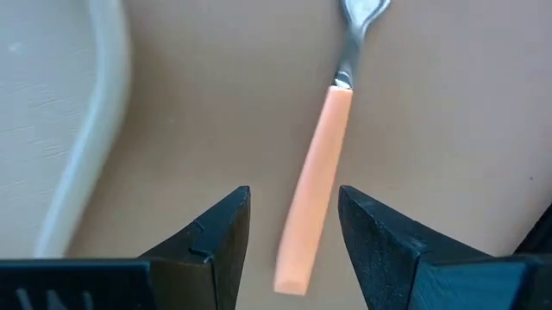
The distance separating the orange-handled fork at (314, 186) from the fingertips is 3.2 centimetres.
